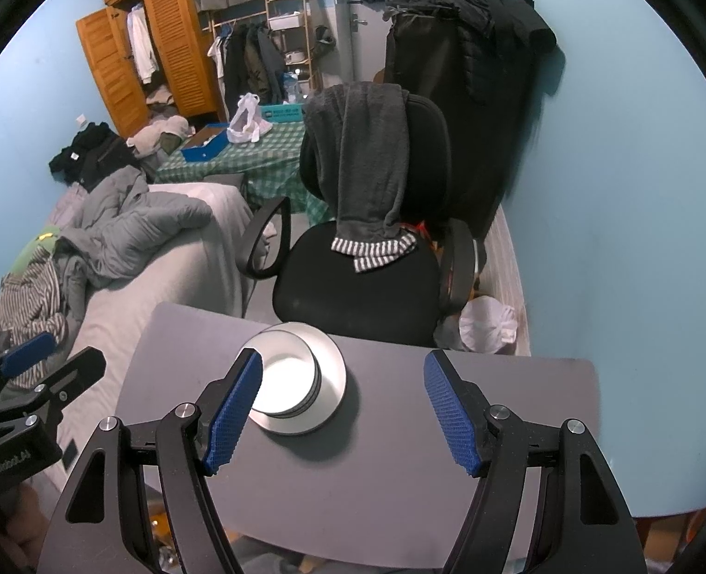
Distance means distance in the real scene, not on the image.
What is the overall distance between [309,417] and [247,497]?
0.618 ft

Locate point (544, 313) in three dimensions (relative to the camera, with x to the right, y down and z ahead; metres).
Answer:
(0.540, 0.075, 0.670)

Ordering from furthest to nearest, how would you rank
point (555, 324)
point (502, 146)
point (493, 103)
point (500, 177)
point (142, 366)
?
point (500, 177) > point (502, 146) > point (493, 103) > point (555, 324) > point (142, 366)

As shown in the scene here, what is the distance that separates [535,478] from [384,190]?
794 millimetres

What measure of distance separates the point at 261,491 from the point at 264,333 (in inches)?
10.20

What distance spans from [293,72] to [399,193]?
5.329 feet

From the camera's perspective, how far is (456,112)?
758 millimetres

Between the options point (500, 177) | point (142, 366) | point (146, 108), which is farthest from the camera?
point (146, 108)

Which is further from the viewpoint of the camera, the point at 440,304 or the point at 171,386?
the point at 440,304

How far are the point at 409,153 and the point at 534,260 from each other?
0.50 metres

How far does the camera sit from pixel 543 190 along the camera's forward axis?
681mm

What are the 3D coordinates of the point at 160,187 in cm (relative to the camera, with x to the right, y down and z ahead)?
(-101.0, -52.5, 119.0)

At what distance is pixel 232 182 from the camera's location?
1.40 meters

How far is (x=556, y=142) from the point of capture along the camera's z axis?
56.7cm

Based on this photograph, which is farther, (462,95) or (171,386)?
(462,95)

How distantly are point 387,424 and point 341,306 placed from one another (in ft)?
1.35

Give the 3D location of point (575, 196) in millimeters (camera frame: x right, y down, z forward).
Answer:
(548, -219, 516)

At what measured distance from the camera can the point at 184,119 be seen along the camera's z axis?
157.6cm

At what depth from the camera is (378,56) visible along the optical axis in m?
2.04

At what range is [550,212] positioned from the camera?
0.65 m

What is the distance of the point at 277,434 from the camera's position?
0.40 metres

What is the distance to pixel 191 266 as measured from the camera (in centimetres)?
94.6
